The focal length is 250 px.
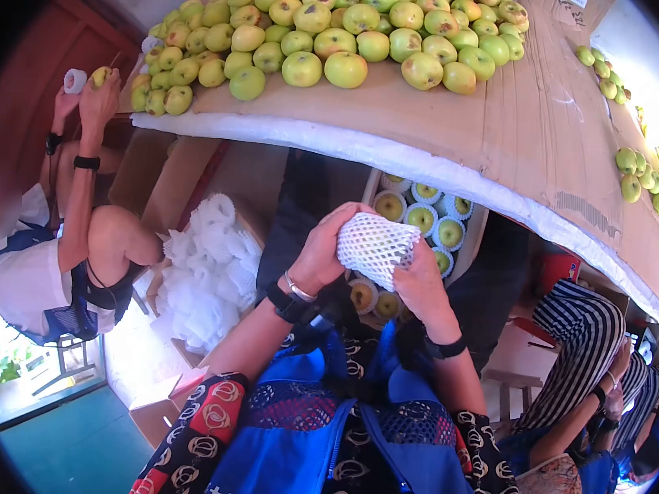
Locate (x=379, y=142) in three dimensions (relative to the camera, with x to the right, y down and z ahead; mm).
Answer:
(74, -157, 350)

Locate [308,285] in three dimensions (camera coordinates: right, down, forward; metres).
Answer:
(-0.027, 0.049, 0.319)

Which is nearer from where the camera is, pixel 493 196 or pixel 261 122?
pixel 493 196

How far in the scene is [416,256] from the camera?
28.9 cm

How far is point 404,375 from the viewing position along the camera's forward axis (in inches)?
10.84

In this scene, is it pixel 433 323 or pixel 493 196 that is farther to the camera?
pixel 493 196

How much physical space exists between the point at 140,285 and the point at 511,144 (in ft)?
4.372

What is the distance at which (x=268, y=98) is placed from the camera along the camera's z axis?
376mm

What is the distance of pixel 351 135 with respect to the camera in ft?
1.167

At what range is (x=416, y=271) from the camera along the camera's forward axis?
27.9cm

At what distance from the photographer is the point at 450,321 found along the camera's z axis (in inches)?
10.65

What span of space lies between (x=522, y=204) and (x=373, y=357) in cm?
33.5

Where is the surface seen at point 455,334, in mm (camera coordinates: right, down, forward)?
(154, 106, 269)

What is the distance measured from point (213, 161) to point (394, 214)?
26.57 inches

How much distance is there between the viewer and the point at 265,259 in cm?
51.5

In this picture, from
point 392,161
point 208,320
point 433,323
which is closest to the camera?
point 433,323

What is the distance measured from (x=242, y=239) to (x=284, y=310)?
278 millimetres

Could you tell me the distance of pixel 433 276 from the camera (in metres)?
0.276

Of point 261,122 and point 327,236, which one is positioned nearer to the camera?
point 327,236

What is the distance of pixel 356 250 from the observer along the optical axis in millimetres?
291

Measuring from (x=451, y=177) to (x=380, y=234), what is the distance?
0.168 meters

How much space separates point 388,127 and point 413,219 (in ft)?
0.969

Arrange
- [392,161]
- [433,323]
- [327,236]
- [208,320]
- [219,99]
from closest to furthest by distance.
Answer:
[433,323] → [327,236] → [392,161] → [219,99] → [208,320]
